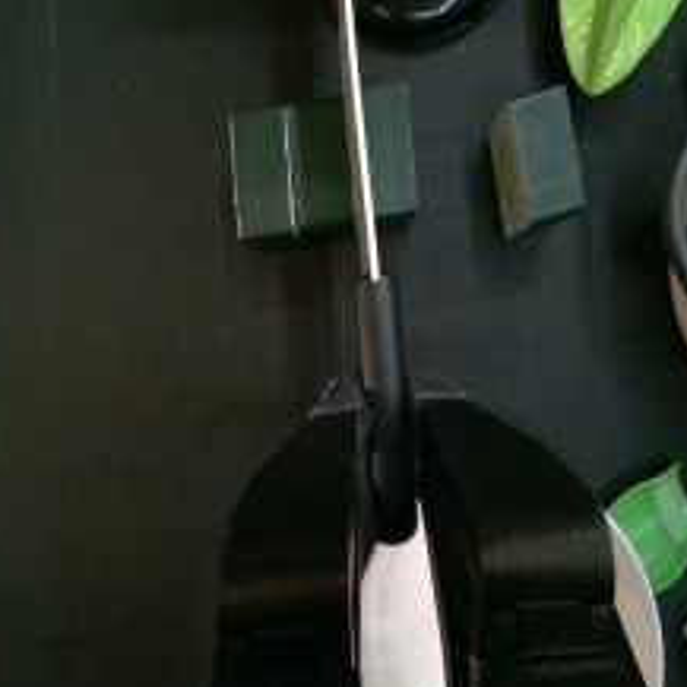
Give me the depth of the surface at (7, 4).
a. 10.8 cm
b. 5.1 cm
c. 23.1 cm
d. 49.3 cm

c

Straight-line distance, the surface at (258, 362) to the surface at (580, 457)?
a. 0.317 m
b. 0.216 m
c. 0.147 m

c

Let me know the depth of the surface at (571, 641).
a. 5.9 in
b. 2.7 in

b

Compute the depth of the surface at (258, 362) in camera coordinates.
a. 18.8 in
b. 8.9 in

b

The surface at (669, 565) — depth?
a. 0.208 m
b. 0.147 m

a

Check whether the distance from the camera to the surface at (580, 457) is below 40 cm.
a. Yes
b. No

a

